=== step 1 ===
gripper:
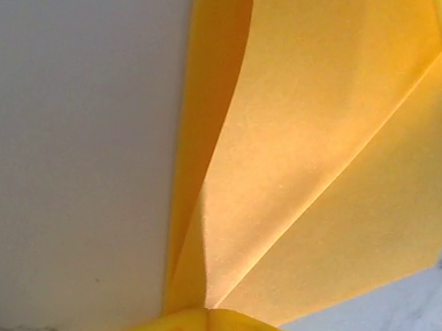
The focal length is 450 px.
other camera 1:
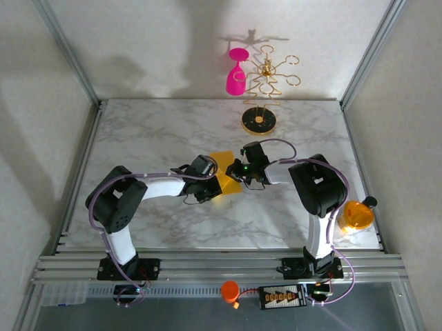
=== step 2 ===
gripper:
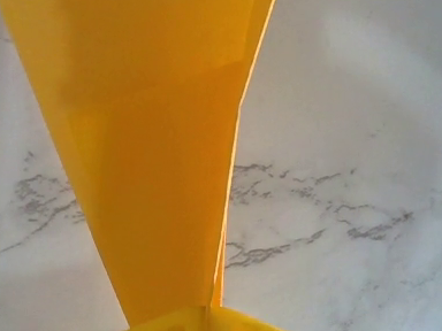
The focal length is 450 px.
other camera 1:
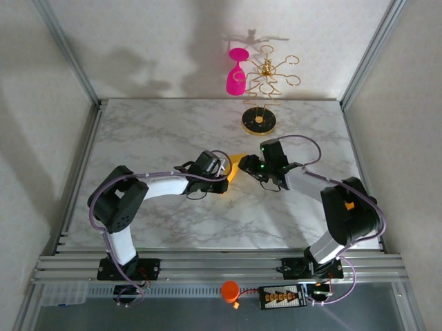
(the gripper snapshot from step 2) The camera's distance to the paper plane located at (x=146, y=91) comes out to 10.6 cm.
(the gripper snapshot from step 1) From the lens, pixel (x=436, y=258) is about 14.2 cm away.
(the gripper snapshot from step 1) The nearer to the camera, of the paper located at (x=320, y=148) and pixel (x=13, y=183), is pixel (x=13, y=183).
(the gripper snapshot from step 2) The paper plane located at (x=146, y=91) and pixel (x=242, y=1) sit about 3.9 cm from each other.
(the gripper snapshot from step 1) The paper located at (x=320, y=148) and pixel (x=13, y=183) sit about 5.8 cm from each other.
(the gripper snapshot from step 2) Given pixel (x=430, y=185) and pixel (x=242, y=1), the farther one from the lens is pixel (x=430, y=185).
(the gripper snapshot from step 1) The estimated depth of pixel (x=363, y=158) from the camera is 10.0 cm.
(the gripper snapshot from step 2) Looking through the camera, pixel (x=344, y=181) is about 14.1 cm away.
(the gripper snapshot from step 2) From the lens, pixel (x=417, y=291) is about 15.7 cm away.
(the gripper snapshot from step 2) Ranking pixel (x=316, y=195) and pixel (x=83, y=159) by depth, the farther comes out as pixel (x=316, y=195).
